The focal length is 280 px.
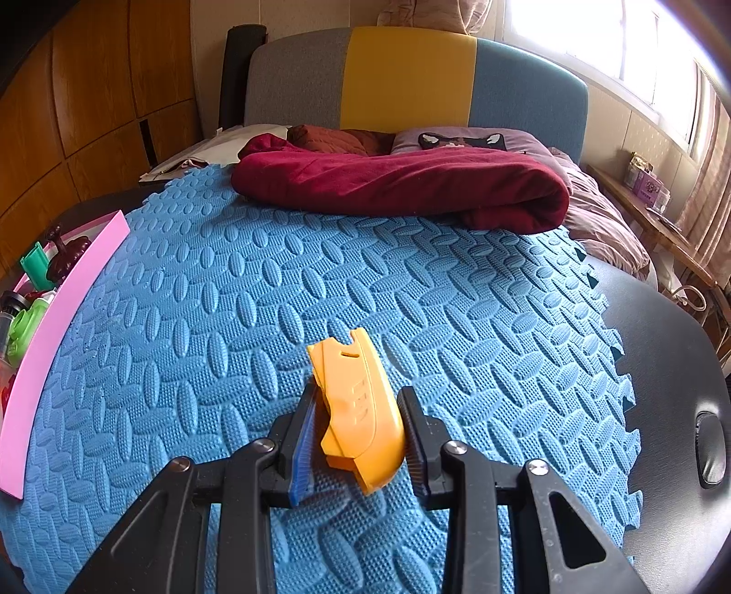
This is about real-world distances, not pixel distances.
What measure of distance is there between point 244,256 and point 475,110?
2.517ft

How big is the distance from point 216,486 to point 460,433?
0.341ft

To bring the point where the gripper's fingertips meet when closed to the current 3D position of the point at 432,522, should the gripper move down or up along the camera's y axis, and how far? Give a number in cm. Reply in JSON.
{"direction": "down", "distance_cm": 4.8}

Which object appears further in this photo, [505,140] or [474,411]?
[505,140]

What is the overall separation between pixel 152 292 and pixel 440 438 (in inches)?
8.28

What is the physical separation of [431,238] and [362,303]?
95 millimetres

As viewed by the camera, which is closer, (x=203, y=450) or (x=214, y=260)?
(x=203, y=450)

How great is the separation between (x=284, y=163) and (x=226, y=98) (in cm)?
99.3

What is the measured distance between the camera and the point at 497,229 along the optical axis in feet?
0.785

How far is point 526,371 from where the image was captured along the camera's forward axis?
0.139m

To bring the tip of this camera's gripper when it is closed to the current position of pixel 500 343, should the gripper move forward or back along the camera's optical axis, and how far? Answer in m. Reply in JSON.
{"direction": "forward", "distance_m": 0.023}

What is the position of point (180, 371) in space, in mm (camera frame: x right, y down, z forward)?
(-99, 29, 130)

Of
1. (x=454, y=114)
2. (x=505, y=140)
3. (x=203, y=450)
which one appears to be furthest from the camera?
(x=454, y=114)

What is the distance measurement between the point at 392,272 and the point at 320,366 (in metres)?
0.098

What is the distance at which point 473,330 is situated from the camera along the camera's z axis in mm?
158

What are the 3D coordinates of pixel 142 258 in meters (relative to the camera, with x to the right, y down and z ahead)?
(-0.199, -0.055, 0.196)

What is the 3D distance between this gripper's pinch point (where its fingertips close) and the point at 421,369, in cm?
3.4

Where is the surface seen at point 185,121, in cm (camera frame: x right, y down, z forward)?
(-84.3, -95.2, 90.3)

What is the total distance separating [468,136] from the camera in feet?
1.736

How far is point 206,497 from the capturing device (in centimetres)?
6.2

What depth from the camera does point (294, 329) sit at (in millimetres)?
153

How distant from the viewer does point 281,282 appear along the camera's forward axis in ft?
0.579

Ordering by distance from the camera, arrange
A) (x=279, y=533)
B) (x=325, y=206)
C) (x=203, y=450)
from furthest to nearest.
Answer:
(x=325, y=206) → (x=203, y=450) → (x=279, y=533)

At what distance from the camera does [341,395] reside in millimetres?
102

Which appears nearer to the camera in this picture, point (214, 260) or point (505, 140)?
point (214, 260)

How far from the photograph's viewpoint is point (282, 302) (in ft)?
0.544

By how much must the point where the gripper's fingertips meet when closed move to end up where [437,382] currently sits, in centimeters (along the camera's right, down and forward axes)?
(3.8, -0.4, 0.6)
